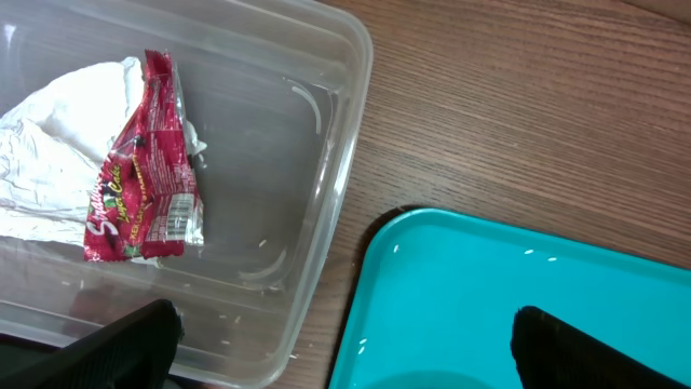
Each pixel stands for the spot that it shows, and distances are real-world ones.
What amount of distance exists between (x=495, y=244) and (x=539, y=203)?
4.9 cm

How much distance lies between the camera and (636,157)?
276 mm

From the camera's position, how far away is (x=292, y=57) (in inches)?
10.16

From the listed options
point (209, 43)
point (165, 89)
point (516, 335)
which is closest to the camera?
point (516, 335)

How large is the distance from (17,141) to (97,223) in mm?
75

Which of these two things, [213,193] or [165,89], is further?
[213,193]

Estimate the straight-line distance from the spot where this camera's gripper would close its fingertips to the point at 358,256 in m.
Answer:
0.18

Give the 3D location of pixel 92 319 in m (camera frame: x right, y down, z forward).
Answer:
(-0.195, 0.095, 0.265)

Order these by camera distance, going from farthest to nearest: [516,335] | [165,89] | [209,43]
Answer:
[209,43] → [165,89] → [516,335]

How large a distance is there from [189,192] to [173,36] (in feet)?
0.38

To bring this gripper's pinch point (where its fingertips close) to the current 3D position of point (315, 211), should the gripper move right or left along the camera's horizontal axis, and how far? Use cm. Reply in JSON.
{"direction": "left", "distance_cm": 2.2}

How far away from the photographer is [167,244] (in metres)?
0.24

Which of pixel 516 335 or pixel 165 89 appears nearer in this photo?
pixel 516 335

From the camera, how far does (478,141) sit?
27.1cm

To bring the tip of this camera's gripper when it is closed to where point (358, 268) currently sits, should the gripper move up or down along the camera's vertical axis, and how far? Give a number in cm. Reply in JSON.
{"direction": "down", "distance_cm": 2.3}

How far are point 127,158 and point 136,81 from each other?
0.191 feet

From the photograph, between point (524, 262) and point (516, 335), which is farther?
point (524, 262)

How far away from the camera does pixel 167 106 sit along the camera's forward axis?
22.3cm

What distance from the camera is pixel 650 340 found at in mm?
281

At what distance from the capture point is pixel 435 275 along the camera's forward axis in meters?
0.27

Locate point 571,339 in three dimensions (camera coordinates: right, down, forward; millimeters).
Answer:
(47, 30, 73)

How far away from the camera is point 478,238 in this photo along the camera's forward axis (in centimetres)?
27.0

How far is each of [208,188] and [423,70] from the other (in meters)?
0.18

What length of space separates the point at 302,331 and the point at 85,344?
0.22m

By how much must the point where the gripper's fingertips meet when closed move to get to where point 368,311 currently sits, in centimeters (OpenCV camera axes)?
(1.8, 5.6, 17.5)

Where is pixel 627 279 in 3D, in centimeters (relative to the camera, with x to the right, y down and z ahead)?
(22.4, 6.7, 27.6)

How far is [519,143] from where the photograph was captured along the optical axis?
0.27 m
